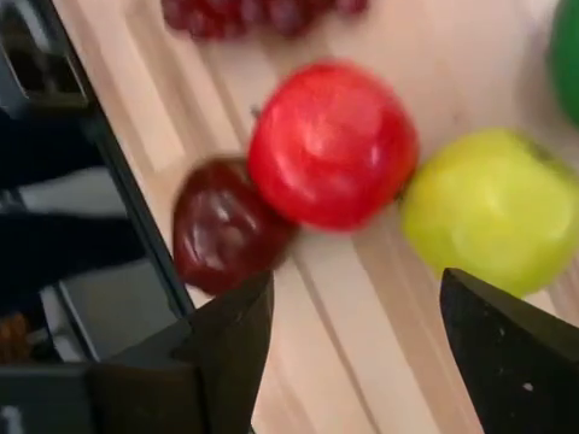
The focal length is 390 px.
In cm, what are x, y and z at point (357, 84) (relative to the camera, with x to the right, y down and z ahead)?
(2.9, -5.6, 16.4)

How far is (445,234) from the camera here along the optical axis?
164 mm

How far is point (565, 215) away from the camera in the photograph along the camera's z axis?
0.143 meters

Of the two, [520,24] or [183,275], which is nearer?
[520,24]

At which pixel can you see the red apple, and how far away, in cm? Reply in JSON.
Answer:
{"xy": [331, 145], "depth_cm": 16.5}

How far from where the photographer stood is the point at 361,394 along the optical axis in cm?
27.5

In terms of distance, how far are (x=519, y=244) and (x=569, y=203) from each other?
0.024 meters

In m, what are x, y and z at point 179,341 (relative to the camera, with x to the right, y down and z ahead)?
(-0.018, 0.020, 0.065)

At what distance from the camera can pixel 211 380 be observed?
5.6 cm

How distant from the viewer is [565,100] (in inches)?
6.08

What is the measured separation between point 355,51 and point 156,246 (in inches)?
8.50

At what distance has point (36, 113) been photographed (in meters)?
0.300

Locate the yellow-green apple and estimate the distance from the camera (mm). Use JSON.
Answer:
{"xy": [493, 210], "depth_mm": 152}

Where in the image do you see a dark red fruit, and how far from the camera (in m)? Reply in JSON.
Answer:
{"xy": [220, 229], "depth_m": 0.209}

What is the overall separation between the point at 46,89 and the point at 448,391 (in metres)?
0.355

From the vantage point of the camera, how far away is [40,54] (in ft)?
0.990

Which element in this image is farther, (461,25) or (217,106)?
(217,106)

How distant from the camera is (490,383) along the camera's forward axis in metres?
0.079

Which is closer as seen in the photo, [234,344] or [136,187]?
[234,344]

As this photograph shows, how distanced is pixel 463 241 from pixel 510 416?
97mm
